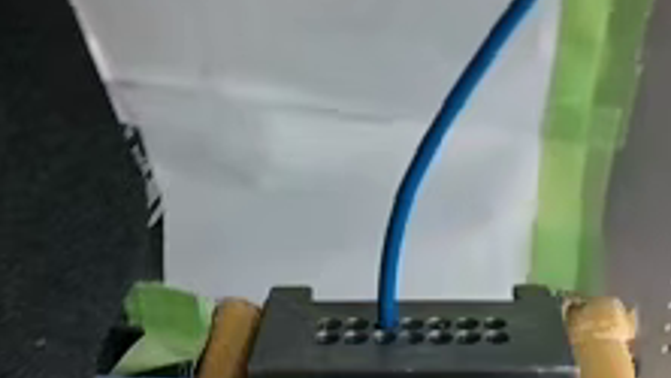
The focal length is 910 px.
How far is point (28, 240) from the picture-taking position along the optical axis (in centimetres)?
54.2

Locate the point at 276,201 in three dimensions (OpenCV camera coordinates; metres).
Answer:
(-0.038, 0.008, 0.596)

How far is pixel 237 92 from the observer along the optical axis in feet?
1.829

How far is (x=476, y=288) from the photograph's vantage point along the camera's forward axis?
579 mm

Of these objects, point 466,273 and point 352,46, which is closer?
point 352,46

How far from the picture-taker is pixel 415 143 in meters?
0.524

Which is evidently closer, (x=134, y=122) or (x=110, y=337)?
(x=134, y=122)

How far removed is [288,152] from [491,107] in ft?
0.458

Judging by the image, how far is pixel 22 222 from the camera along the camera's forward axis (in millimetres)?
540

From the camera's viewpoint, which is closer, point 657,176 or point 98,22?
point 657,176

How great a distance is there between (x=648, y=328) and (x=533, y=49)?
0.208m

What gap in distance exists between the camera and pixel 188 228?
2.120 ft

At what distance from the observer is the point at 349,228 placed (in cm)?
58.3

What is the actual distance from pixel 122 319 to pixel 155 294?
46 mm

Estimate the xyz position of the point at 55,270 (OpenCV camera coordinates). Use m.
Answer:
(-0.167, 0.049, 0.562)

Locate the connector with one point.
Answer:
(412, 364)

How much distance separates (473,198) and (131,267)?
25.6 cm

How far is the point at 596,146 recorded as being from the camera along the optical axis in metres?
0.482
